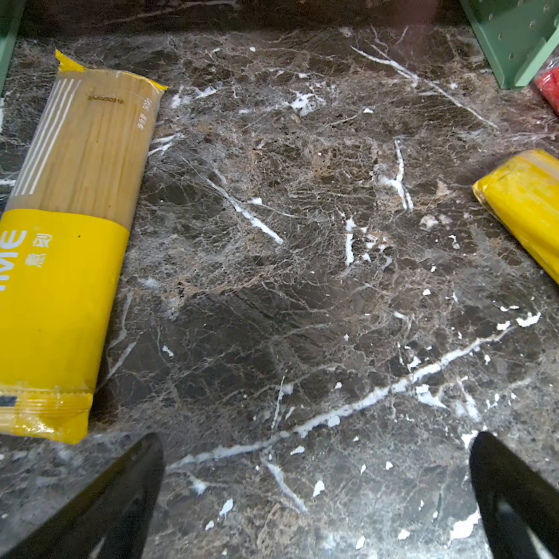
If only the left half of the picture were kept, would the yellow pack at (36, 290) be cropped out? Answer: no
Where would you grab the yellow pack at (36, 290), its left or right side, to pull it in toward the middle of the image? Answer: right
